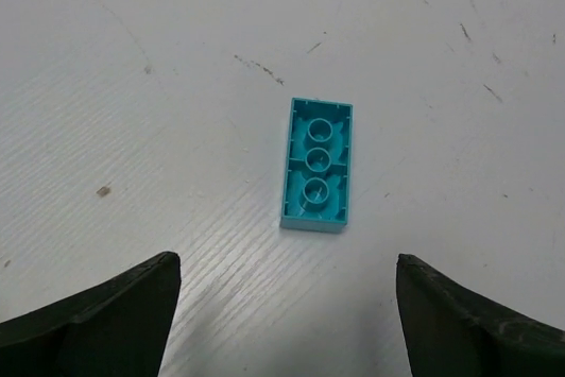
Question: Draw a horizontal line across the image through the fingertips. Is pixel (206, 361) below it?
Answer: yes

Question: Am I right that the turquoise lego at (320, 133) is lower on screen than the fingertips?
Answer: no

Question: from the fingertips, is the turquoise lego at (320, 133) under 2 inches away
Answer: no

